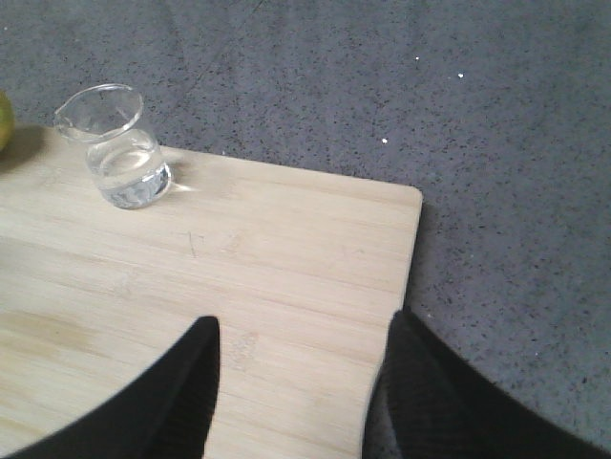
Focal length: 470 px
**Figure out whether pixel (76, 297) or pixel (42, 93) is nearer the camera.**
Pixel (76, 297)

**Let me check the distance from pixel (529, 76) to pixel (95, 361). Give it in centimetres. Round it.**
37 cm

**Is pixel (254, 76) set back farther from the camera than pixel (509, 318)? Reply YES or NO.**
YES

**Compute the depth of pixel (140, 37) in camera coordinates. Give it in centimetres. Round it.**
47 cm

**Which sits in front relative to the camera, pixel (95, 361) or pixel (529, 76)?**
Pixel (95, 361)

**Q: distance between pixel (509, 318) and pixel (254, 76)? Give it in centimetres. Round it.**
29 cm

**Any idea how far pixel (76, 297) is from pixel (140, 37)? Give it in centimetres. Round it.**
31 cm

